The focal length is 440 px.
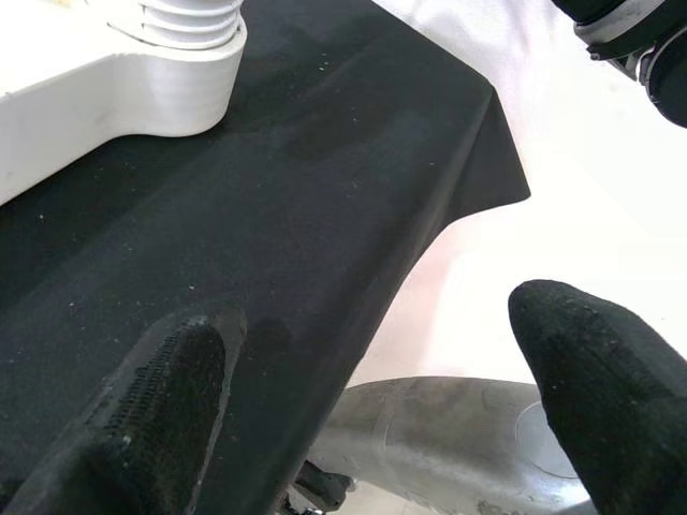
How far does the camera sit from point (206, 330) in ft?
0.277

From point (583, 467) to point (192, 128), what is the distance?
18.1cm

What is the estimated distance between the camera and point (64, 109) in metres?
0.139

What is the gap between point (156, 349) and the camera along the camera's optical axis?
0.244ft

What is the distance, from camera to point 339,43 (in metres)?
0.287

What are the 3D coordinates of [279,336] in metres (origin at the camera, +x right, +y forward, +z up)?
(-0.026, 0.160, -0.029)

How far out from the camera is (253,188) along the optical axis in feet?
0.629

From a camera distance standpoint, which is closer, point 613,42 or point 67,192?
point 67,192

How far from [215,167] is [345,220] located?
0.062m

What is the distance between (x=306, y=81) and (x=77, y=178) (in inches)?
5.15

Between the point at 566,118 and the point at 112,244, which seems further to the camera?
the point at 566,118

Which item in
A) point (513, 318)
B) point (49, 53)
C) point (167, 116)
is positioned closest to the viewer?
point (513, 318)

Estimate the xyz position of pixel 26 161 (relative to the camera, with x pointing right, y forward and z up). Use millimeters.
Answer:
(-102, 137, 30)

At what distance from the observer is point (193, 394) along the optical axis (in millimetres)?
75

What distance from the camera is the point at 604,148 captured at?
38.0cm

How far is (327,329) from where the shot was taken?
0.170 metres

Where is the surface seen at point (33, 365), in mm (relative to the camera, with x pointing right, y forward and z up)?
(-91, 125, -31)

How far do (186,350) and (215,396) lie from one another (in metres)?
0.013

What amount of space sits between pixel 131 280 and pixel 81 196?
0.129 ft

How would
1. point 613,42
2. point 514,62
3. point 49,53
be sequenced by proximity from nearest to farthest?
point 49,53 < point 613,42 < point 514,62

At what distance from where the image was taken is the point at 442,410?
0.346m

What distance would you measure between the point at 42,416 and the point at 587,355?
0.440 feet

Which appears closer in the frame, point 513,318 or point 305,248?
point 513,318
